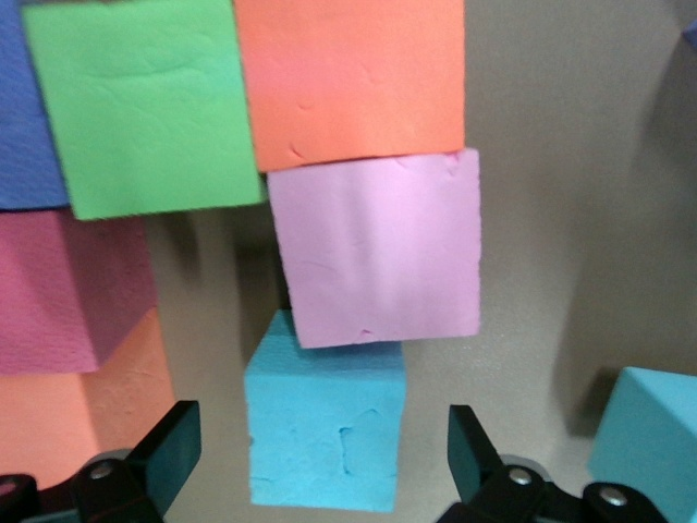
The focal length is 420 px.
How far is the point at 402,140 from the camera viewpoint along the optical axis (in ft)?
0.394

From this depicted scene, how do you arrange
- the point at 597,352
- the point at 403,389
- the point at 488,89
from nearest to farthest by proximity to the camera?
the point at 403,389 → the point at 488,89 → the point at 597,352

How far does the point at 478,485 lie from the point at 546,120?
14.0cm

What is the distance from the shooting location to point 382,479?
153mm

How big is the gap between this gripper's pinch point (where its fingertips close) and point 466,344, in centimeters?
8.1

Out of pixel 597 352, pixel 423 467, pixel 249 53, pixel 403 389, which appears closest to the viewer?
pixel 249 53

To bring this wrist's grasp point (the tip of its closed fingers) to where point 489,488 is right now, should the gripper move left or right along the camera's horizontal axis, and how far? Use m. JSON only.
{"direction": "right", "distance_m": 0.043}

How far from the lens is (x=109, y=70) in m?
0.117

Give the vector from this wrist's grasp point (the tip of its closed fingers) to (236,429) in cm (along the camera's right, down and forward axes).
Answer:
(-5.2, 2.6, 6.2)

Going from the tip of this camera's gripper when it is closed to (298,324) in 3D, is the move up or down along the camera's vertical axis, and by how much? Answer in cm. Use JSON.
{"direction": "up", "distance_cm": 4.3}

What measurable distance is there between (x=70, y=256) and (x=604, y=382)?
0.238m

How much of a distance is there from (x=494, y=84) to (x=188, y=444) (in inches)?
6.91

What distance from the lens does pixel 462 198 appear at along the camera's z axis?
126 millimetres

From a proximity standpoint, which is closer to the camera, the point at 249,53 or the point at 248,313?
the point at 249,53

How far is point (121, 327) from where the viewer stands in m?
0.166

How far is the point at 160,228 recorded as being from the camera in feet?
0.627

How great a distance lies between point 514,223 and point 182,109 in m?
0.139

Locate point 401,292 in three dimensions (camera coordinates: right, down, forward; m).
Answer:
(0.016, 0.008, 0.135)

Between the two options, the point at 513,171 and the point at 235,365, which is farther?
the point at 235,365

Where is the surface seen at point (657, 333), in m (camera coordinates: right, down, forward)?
(0.145, 0.032, 0.199)

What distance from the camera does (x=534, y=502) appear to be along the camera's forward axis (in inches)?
3.75

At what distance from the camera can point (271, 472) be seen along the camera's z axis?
6.02 inches

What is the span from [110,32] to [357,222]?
0.086 m

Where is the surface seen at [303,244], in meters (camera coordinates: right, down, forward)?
(-0.015, -0.007, 0.131)

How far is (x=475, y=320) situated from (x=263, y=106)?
0.306 ft

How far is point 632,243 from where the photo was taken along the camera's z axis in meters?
0.186
